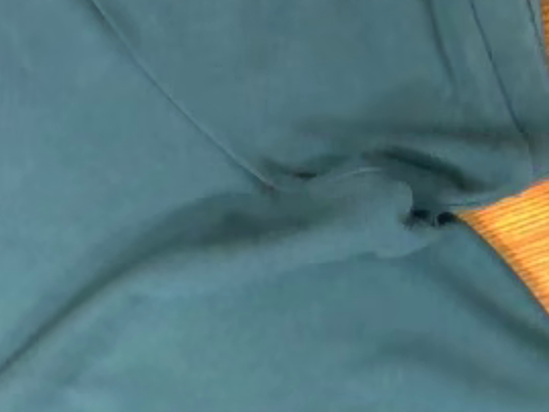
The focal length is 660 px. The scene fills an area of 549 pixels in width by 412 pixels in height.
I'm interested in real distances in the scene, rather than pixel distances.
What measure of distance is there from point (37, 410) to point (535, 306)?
0.224 m

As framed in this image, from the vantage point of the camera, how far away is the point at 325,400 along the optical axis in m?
0.293

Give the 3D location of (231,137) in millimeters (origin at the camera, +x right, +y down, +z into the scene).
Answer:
(-20, -30, 295)

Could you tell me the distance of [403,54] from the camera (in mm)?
292

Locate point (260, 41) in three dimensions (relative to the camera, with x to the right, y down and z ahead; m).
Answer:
(-0.007, -0.071, 0.294)

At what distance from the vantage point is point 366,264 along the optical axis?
0.292 meters

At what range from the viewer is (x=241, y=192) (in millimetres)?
294

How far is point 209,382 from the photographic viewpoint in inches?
11.62

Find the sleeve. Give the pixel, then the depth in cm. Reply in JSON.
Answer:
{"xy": [476, 56], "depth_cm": 29.0}

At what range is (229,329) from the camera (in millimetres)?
295

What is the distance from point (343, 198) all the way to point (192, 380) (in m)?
0.105

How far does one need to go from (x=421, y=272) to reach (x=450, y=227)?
0.072 feet

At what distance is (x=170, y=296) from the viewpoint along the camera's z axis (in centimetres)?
29.5

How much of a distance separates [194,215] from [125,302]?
52 mm

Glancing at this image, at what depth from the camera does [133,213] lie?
296 mm
